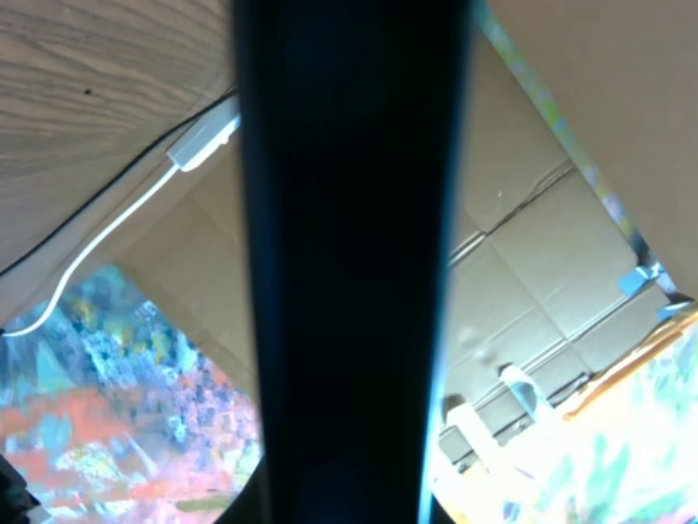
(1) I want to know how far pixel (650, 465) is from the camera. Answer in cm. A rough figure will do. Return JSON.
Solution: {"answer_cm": 111}
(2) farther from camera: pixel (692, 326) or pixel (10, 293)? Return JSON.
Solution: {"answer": "pixel (692, 326)"}
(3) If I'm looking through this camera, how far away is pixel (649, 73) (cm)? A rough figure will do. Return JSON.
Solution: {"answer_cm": 55}
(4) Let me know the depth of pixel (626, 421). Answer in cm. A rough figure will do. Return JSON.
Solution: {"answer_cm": 107}
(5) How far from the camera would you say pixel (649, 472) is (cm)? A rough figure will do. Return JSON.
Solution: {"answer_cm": 112}
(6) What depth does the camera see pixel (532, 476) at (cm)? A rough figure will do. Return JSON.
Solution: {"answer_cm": 112}
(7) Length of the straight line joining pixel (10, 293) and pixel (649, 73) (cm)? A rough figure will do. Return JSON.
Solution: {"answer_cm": 75}
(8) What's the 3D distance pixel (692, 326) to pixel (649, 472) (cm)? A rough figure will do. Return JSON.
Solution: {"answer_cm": 38}
